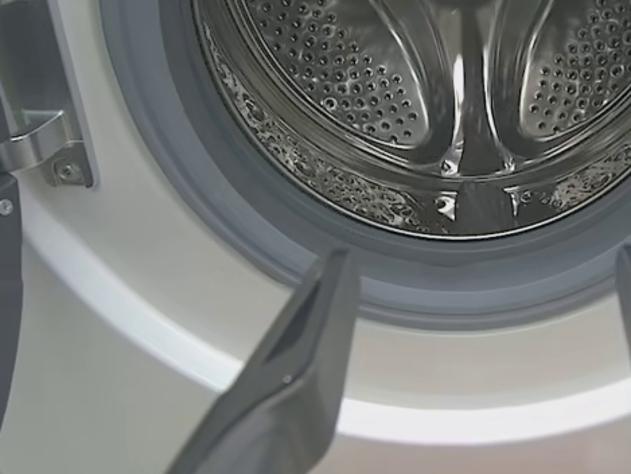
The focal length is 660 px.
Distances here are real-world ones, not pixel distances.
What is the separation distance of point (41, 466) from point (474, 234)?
1.014ft

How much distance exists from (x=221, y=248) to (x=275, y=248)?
2.9 cm

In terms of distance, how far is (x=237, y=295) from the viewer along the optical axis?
1.221 ft

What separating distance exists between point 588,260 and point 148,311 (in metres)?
0.235

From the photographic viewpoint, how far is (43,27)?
312 mm

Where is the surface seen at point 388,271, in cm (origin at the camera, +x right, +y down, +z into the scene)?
(3.9, 1.8, 34.8)

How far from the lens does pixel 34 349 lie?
391 millimetres

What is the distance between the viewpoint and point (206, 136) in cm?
33.6

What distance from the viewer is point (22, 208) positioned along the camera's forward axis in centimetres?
35.2

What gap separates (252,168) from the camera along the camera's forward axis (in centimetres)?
35.0

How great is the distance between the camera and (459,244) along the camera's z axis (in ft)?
1.096

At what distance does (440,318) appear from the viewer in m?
0.361

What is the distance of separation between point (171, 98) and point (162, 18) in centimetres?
3.6

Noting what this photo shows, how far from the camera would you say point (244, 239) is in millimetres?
348

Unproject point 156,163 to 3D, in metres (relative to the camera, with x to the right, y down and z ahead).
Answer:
(-0.072, -0.035, 0.335)

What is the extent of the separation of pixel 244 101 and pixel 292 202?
7.4 centimetres

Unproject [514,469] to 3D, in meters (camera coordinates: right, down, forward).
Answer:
(0.123, 0.146, 0.401)

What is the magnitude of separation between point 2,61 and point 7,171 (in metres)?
0.048
